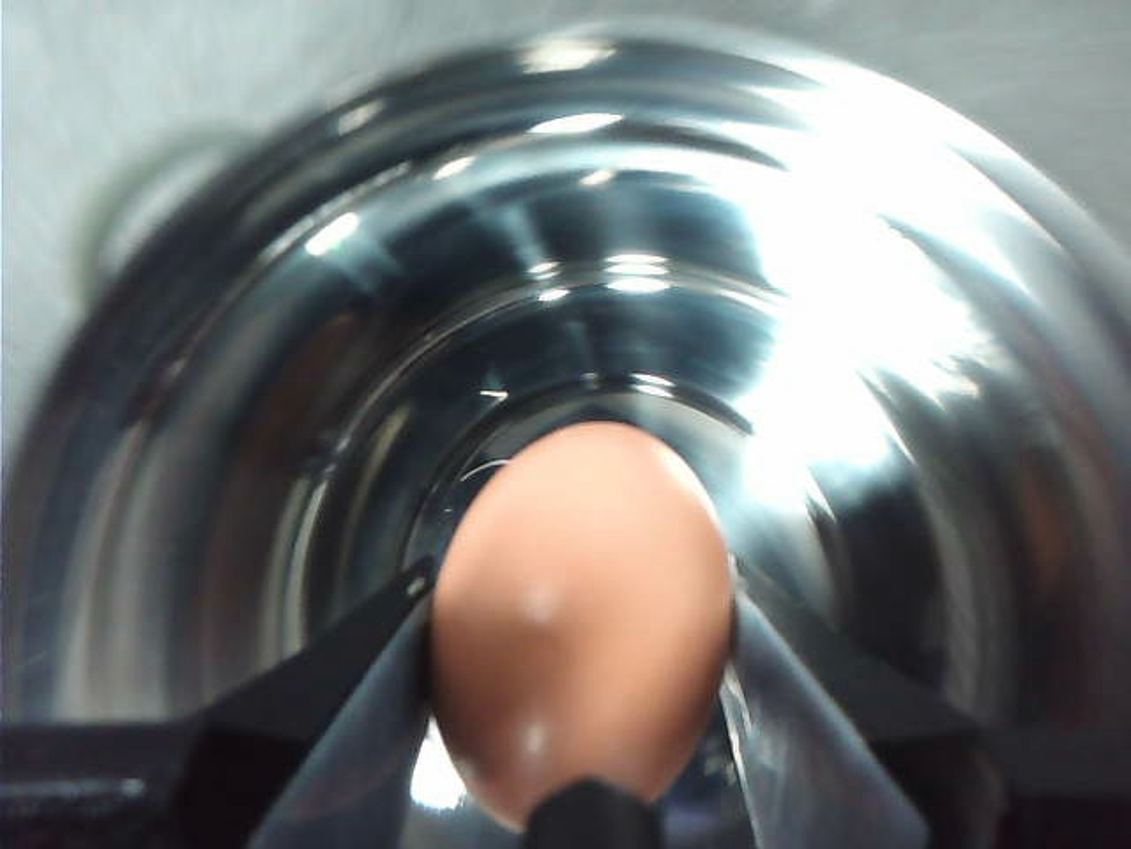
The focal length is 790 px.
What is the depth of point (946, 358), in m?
0.177
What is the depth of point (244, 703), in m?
0.084
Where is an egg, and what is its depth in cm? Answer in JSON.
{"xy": [584, 602], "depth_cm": 9.7}
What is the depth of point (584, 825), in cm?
6.8
